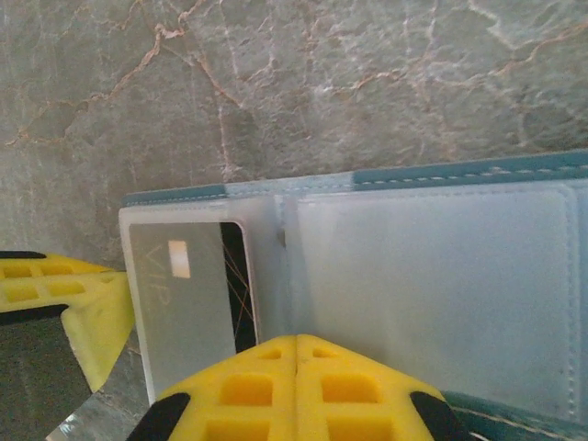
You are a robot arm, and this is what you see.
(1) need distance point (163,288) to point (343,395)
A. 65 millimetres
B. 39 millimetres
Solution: A. 65 millimetres
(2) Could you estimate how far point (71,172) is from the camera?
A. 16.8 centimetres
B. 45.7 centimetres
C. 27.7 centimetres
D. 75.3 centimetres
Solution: A. 16.8 centimetres
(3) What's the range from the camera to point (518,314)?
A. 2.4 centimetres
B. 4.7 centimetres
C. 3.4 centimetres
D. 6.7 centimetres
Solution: D. 6.7 centimetres
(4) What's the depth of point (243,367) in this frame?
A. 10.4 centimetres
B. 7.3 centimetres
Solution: B. 7.3 centimetres
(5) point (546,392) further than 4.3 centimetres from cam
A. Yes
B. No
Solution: A. Yes
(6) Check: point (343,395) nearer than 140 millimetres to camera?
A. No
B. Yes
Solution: B. Yes
